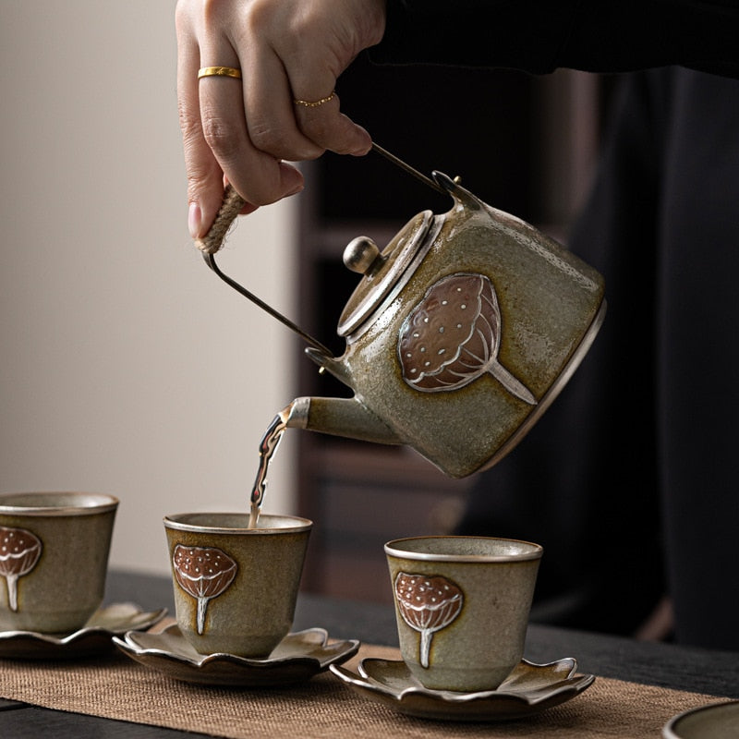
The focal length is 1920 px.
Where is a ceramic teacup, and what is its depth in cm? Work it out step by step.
Pixel: (463, 607)
Edges: (461, 690), (463, 537)
Span in the image = √((463 - 461)² + (690 - 537)²) = 153 px
Actual span ≈ 6.4 cm
Distance = focal length · actual span / span in the image = 1920 · 6.4 / 153 = 80.3 cm
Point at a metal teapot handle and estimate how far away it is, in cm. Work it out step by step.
Pixel: (226, 223)
Edges: (213, 271), (424, 175)
Span in the image = √((424 - 213)² + (271 - 175)²) = 232 px
Actual span ≈ 10.7 cm
Distance = focal length · actual span / span in the image = 1920 · 10.7 / 232 = 88.6 cm
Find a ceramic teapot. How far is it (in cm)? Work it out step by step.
Pixel: (451, 335)
Edges: (282, 416), (592, 269)
Span in the image = √((592 - 282)² + (416 - 269)²) = 343 px
Actual span ≈ 14.4 cm
Distance = focal length · actual span / span in the image = 1920 · 14.4 / 343 = 80.6 cm
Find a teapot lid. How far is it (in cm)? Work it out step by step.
Pixel: (384, 268)
Edges: (337, 332), (430, 212)
Span in the image = √((430 - 337)² + (332 - 212)²) = 152 px
Actual span ≈ 6.5 cm
Distance = focal length · actual span / span in the image = 1920 · 6.5 / 152 = 82.1 cm
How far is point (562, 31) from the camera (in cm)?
86.5
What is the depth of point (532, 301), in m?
0.804
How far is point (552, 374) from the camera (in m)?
0.800
